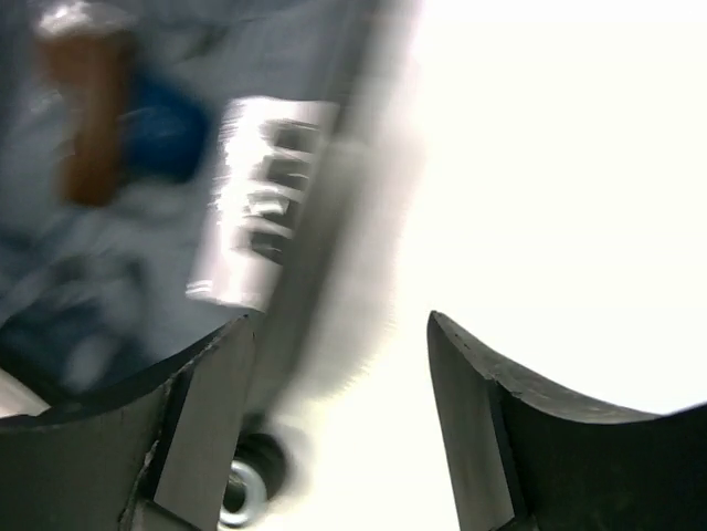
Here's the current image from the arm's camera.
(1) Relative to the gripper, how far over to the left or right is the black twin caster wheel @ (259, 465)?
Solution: I'd say 65 millimeters to the left.
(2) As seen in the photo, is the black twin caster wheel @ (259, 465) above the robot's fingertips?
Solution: No.
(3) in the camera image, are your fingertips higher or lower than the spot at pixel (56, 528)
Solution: In the camera image, the fingertips appear higher than the spot at pixel (56, 528).
